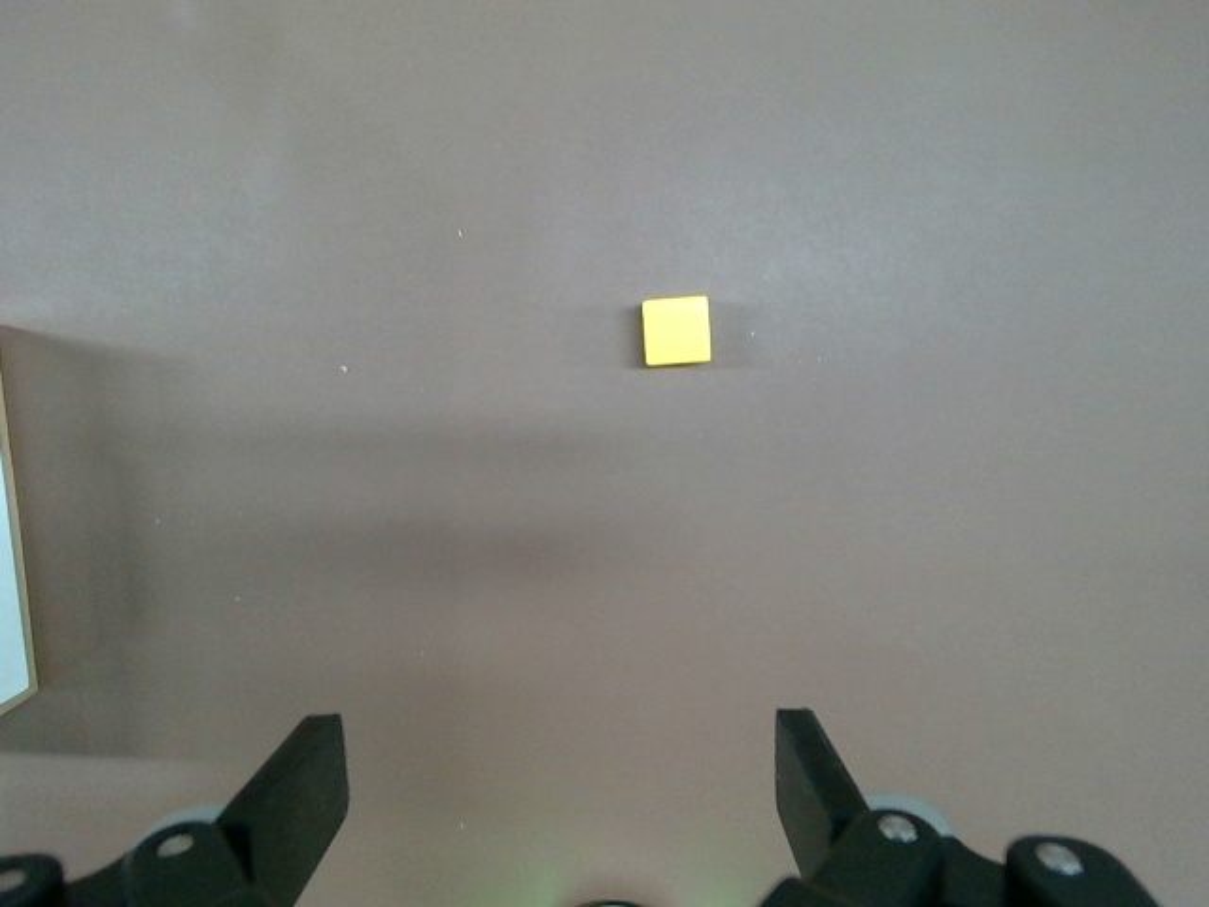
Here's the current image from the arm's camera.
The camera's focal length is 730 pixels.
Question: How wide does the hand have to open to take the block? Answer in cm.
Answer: 5.2 cm

